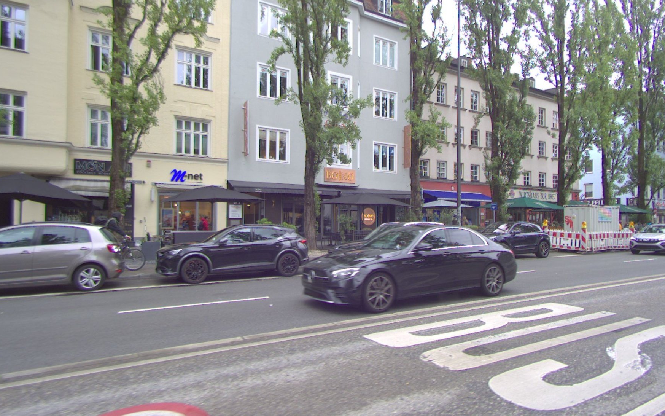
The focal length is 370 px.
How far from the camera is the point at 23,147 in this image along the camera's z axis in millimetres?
16387

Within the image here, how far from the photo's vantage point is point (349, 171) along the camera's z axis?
25149mm

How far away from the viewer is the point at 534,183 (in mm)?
36450

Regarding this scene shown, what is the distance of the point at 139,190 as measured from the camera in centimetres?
1949

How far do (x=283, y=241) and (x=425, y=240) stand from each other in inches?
176

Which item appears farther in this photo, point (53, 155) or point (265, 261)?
point (53, 155)

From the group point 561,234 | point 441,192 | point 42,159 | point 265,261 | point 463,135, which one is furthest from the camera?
point 463,135

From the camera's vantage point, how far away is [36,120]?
54.6 feet

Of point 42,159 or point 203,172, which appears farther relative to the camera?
point 203,172

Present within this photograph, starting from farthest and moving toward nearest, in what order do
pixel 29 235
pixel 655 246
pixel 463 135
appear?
1. pixel 463 135
2. pixel 655 246
3. pixel 29 235

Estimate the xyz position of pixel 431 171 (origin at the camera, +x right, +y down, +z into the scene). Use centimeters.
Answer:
(792, -276, 3005)

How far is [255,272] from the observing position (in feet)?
36.5

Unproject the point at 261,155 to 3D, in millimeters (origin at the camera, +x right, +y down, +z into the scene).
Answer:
(-4672, -3323, 24493)

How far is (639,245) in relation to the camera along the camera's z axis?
63.7 feet

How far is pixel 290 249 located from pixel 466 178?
2431 cm

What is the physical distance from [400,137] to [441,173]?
4904mm

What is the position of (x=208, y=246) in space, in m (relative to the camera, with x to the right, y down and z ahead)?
(-3.33, 1.00, 9.97)

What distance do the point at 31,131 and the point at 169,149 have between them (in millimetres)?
5878

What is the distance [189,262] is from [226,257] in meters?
0.95

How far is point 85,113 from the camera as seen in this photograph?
18.5 metres

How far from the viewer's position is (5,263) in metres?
7.95

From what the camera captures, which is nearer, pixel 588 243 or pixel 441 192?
pixel 588 243

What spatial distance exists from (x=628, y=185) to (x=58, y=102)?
46.5 metres
